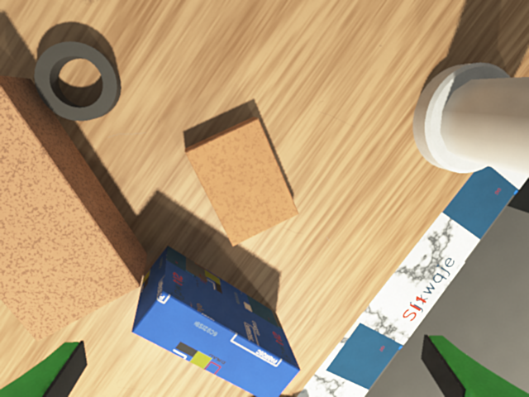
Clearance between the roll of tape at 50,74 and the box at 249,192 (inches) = 2.2
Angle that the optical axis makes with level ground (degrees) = 71
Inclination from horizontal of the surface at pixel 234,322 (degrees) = 90
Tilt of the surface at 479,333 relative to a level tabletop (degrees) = 90
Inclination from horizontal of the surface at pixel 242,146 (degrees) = 0
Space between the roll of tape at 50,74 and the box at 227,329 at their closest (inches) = 4.3
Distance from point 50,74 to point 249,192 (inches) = 6.0
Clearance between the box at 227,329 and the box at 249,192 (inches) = 1.3
